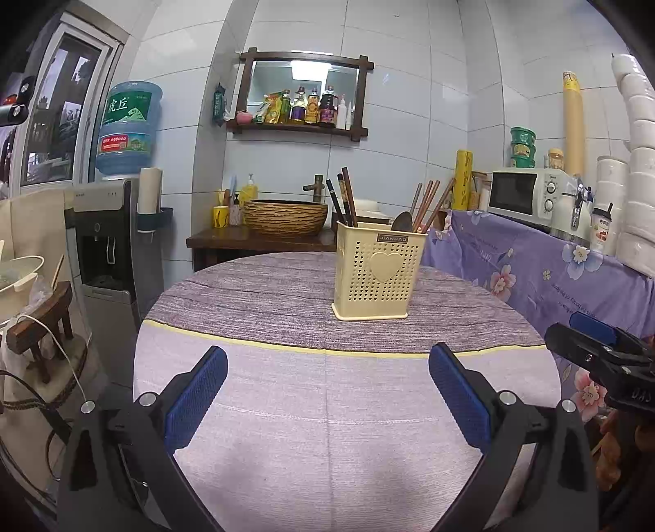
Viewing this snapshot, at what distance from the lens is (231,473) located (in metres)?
0.141

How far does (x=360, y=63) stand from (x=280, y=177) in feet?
2.787

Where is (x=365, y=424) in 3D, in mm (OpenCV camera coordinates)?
(36, 145, 211)

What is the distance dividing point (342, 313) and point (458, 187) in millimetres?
1186

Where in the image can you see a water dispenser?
(111, 229)

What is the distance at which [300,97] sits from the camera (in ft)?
3.573

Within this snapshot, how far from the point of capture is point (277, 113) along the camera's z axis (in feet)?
3.578

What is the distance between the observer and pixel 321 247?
95.7 cm

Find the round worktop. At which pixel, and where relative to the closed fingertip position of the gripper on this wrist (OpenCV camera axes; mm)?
(254, 430), offset (-67, 107, 59)

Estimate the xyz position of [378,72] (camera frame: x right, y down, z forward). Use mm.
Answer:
(303, -1211, 1118)

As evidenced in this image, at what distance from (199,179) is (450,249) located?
1158 millimetres

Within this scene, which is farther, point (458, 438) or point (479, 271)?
point (479, 271)

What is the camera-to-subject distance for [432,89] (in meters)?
1.169

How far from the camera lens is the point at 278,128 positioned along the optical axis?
116.2 cm

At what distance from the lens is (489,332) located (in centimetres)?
38.3

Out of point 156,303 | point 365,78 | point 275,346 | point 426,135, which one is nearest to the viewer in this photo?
point 275,346

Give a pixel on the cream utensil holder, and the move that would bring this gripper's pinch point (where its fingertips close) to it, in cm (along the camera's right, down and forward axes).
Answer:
[379, 276], offset (8.2, -3.3, 26.2)

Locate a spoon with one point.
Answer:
[400, 221]

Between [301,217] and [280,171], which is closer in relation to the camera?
[301,217]

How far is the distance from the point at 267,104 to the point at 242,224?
66.6 cm

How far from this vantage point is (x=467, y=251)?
1.084 meters

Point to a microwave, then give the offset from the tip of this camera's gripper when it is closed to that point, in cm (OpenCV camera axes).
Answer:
(526,194), offset (85.0, -37.8, 65.5)

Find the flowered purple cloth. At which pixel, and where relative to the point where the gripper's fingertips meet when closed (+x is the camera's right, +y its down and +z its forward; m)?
(532,269), offset (0.716, -0.052, 0.535)
